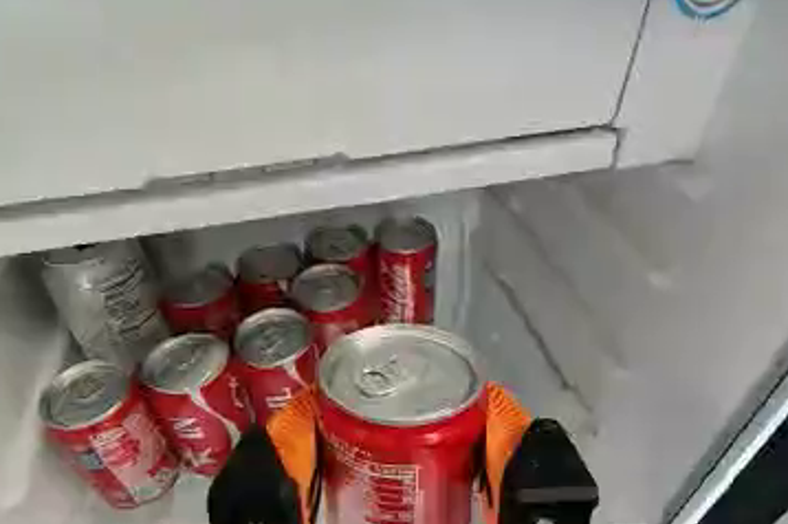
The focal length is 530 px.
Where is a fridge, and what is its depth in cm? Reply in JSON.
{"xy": [705, 51], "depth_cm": 22.5}
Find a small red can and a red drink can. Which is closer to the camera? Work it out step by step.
Small red can: at (192, 381), depth ≈ 33.0 cm
Red drink can: at (408, 243), depth ≈ 42.9 cm
Comparison: 33.0 < 42.9
Closer to the camera: small red can
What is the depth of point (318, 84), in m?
0.195
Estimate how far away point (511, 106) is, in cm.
22.3
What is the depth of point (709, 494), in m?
0.310
